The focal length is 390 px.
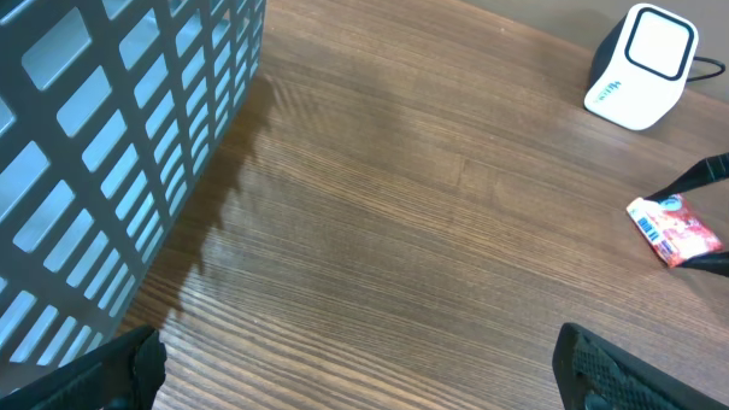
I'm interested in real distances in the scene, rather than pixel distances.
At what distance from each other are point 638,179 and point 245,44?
448 millimetres

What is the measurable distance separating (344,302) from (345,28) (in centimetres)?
33.6

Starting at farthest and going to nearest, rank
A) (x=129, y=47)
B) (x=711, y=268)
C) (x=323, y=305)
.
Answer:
1. (x=711, y=268)
2. (x=323, y=305)
3. (x=129, y=47)

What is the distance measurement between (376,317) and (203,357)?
13.1 centimetres

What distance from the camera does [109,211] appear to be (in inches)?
6.88

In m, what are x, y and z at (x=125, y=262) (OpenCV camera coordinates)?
(-0.133, 0.032, 0.215)

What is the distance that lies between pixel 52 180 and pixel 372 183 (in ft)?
0.883

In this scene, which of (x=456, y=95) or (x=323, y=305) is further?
(x=456, y=95)

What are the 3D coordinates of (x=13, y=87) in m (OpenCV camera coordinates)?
(-0.094, -0.031, 0.102)

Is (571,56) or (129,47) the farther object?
(571,56)

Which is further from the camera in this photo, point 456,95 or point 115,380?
point 456,95

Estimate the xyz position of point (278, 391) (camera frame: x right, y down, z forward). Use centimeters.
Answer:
(-6.0, 13.1, 27.2)

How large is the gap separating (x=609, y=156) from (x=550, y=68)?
0.478ft

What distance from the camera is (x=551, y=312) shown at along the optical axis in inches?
13.61

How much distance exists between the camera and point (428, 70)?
471 millimetres

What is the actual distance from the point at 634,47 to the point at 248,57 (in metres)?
0.439

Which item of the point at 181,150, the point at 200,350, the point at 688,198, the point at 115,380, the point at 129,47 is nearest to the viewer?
the point at 115,380

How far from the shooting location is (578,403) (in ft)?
0.279

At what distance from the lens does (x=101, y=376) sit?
7.3cm

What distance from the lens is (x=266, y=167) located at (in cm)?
35.8

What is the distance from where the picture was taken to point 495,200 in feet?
1.294

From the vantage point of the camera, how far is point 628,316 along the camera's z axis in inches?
14.17

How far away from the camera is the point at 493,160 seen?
420mm
